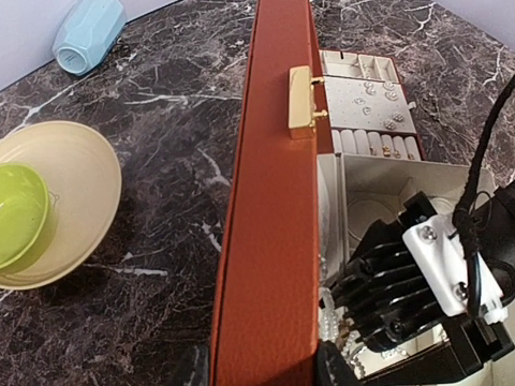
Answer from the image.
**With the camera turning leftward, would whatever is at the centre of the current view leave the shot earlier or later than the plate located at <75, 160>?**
earlier

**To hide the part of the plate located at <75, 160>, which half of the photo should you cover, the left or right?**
left

